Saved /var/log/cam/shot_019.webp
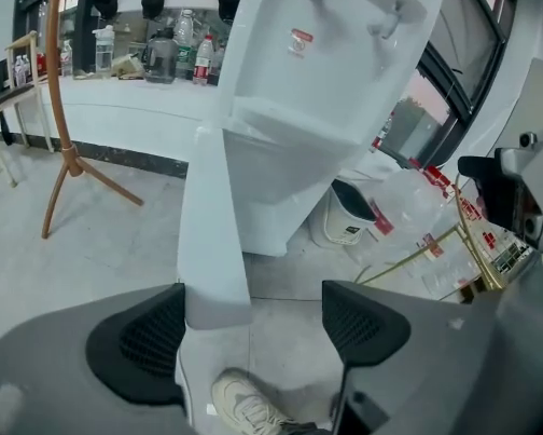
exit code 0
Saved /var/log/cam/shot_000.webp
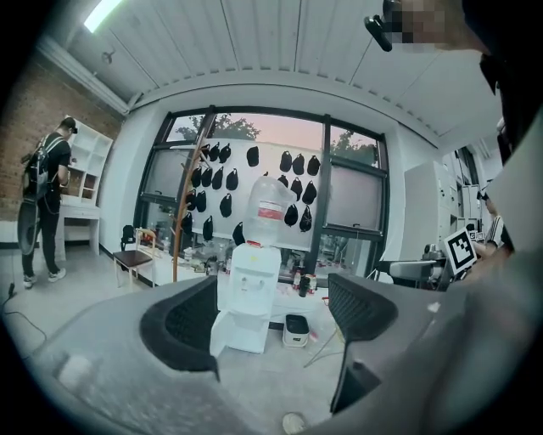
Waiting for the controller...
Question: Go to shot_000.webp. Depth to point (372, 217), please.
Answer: 55.5 inches

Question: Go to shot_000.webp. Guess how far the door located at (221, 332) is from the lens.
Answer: 25.0 inches

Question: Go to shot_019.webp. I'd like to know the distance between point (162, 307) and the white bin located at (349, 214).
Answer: 23.4 inches

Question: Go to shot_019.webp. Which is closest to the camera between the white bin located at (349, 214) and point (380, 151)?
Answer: the white bin located at (349, 214)

